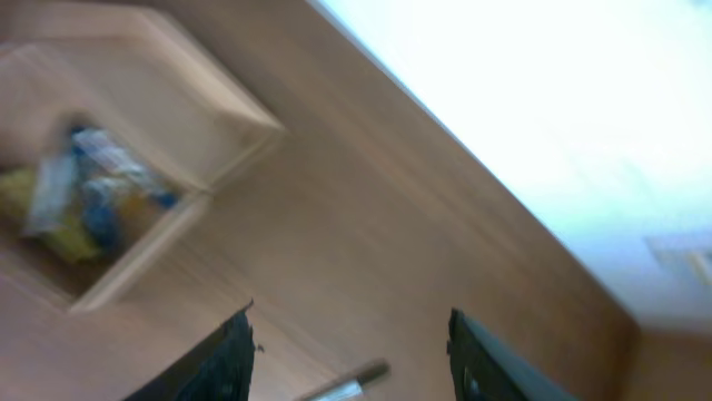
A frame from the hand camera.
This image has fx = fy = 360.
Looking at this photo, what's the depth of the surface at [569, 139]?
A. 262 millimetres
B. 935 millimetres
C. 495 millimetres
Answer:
C
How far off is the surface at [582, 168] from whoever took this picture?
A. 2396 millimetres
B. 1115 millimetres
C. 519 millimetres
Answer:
C
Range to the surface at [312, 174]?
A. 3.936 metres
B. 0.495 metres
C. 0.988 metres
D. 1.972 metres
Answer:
B
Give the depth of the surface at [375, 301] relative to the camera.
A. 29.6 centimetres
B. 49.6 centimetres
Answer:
B
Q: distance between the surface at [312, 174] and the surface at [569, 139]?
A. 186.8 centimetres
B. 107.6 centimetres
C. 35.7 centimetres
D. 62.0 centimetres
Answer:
C
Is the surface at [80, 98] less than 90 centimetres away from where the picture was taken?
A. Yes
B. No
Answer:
A
